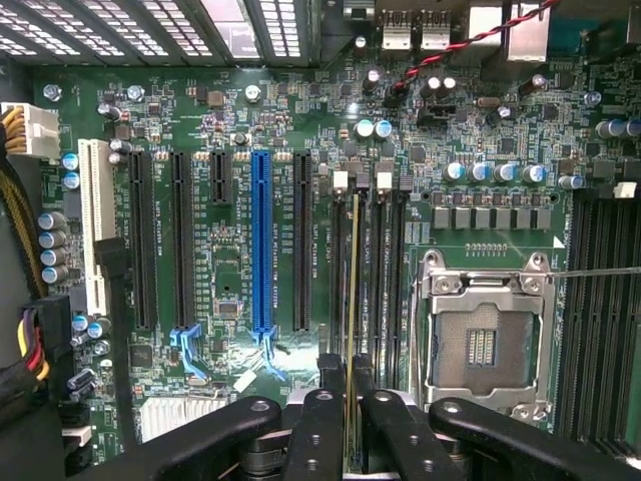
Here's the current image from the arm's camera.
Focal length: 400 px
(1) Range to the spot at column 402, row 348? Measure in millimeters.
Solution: 212 millimeters
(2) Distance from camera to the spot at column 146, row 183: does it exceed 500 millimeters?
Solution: no
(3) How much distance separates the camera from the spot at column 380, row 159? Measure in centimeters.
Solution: 20 centimeters
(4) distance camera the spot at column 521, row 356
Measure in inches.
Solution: 8 inches
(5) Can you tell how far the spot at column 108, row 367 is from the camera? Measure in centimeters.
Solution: 21 centimeters
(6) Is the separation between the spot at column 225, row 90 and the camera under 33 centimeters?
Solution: yes
